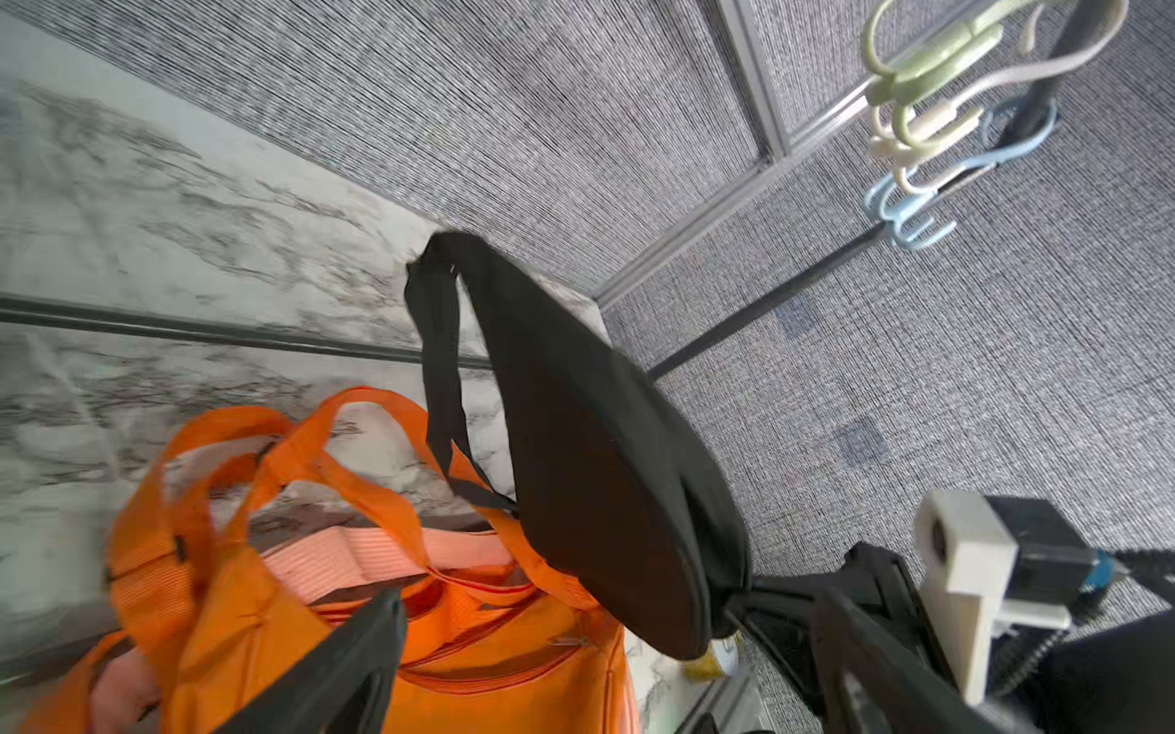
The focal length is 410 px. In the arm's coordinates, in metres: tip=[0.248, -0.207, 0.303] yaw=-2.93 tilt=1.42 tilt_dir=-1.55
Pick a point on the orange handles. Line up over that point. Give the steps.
Orange handles: pixel (356, 399)
Going straight down, the gripper lands: below the picture
Offset right in the picture ≈ -0.022 m
Offset up in the picture ≈ 0.222 m
Picture right, in the arm's axes = (cos(yaw), sin(yaw)) = (cos(-2.93), sin(-2.93)) = (-0.978, -0.210)
Picture up, in the arm's axes = (-sin(yaw), cos(yaw)) = (0.210, -0.978)
Move = offset right × picture right + offset up × picture up = -0.022 × (-0.978, -0.210) + 0.222 × (0.210, -0.978) = (0.068, -0.212) m
New position = tip + move = (0.248, -0.207) + (0.068, -0.212) = (0.316, -0.419) m
Distance to move = √(0.068² + (-0.212)²) = 0.223 m
Already lined up (within 0.02 m)? 0.223 ≥ 0.02, so no
